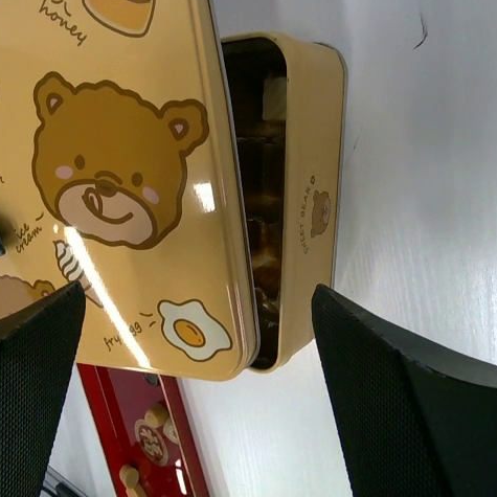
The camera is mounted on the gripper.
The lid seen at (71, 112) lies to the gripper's left.
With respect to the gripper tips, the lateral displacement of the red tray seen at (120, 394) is 9.4 centimetres left.
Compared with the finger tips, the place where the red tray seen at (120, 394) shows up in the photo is lower.
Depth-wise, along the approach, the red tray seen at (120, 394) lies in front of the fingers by 8.8 centimetres.
